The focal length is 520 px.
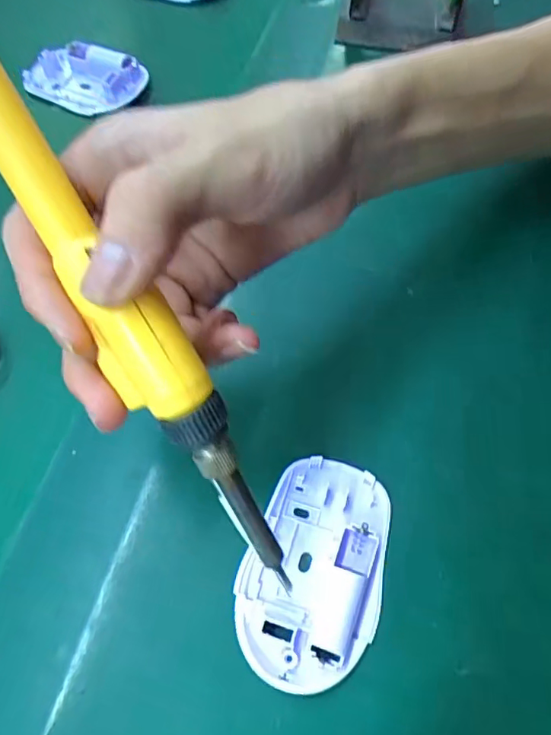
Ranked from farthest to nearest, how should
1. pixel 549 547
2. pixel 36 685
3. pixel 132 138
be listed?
pixel 549 547, pixel 36 685, pixel 132 138

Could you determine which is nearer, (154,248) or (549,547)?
(154,248)

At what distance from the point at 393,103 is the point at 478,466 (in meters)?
0.179

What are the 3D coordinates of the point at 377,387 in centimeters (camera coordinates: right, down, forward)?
(5.7, 1.1, 29.2)

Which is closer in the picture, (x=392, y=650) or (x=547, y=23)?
(x=392, y=650)

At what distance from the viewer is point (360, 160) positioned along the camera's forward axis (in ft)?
0.631

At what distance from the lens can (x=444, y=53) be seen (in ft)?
0.712

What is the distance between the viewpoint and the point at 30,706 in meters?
0.219

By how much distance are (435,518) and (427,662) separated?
63 mm

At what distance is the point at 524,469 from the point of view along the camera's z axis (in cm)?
27.1

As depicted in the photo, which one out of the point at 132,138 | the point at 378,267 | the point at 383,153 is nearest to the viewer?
the point at 132,138

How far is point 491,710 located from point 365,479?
10.6cm

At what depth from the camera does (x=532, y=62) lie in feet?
0.774

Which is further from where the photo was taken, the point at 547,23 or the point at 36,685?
the point at 547,23

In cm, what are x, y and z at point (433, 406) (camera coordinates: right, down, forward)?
(8.7, 2.2, 28.9)

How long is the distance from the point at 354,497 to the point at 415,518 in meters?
0.032

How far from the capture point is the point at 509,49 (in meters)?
0.233

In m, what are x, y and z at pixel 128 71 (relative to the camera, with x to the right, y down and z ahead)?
(-0.104, -0.211, 0.372)

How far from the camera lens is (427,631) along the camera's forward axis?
23.0 centimetres

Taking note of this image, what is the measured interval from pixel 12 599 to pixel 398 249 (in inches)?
10.74

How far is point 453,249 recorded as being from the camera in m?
0.322

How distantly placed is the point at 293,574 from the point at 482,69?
9.32 inches

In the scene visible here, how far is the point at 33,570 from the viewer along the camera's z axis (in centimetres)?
24.6
